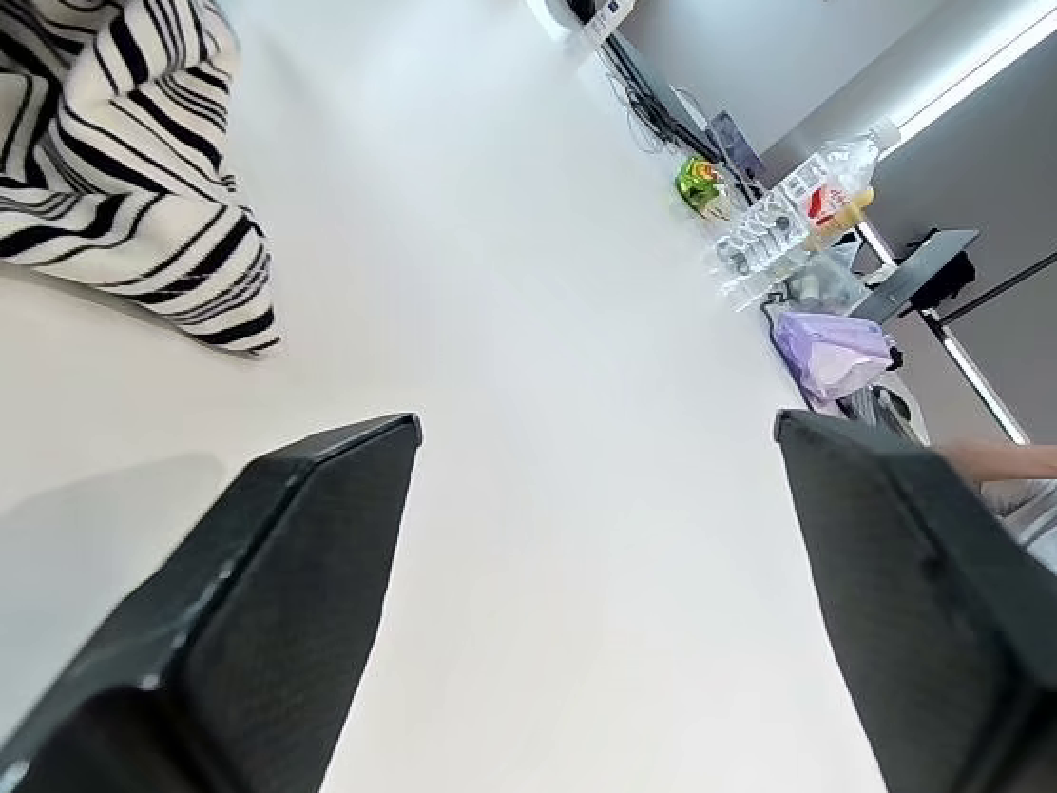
The span of the purple bag from edge to edge is 12.1 cm.
The z-distance from the camera to the purple bag is 63.1 cm.
